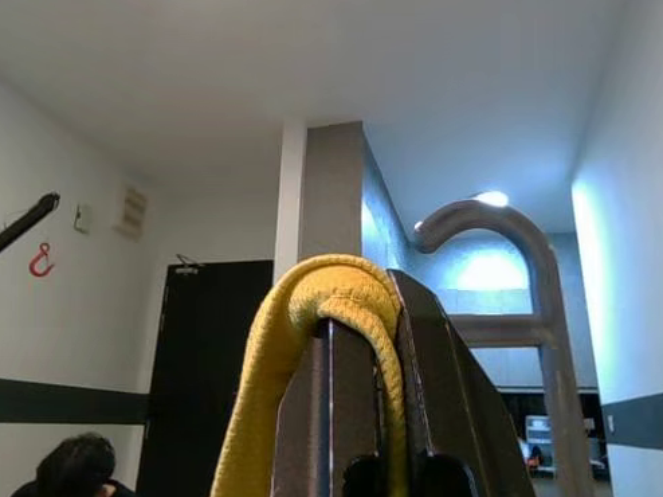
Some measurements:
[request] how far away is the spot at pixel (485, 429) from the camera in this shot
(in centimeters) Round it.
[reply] 7
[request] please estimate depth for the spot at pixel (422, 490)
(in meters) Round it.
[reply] 0.07
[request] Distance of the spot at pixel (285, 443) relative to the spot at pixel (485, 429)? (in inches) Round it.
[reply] 1
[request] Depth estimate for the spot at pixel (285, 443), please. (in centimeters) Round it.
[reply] 7
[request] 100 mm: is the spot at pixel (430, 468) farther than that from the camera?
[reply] No.
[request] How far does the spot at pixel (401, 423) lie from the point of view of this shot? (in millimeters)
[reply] 73
